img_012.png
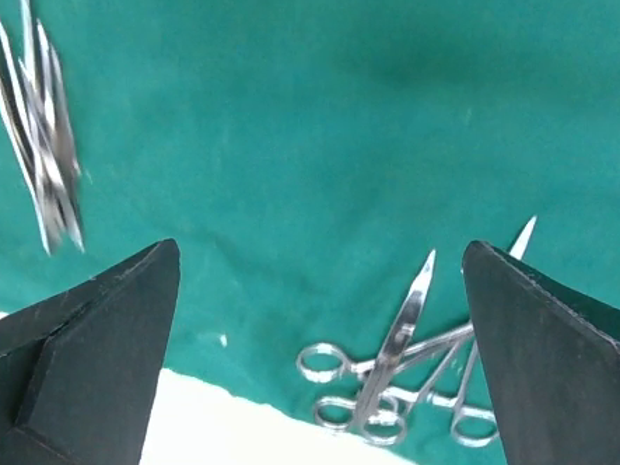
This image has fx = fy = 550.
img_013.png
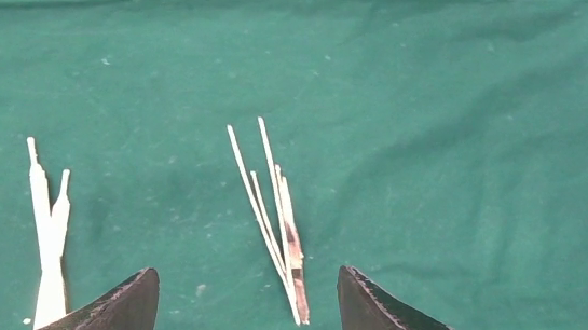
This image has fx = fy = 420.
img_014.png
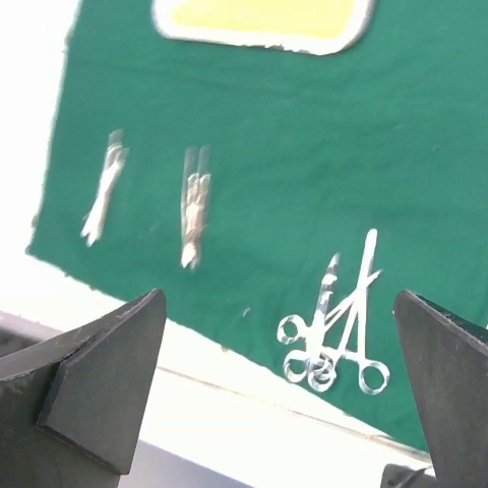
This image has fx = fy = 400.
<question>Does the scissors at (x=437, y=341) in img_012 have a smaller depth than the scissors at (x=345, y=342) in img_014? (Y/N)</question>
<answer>Y.</answer>
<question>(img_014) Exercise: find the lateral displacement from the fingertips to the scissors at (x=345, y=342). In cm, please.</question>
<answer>right 6.3</answer>
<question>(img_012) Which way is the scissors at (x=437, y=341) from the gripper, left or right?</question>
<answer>right</answer>
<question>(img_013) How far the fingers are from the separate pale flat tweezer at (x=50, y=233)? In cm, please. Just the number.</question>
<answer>18.1</answer>
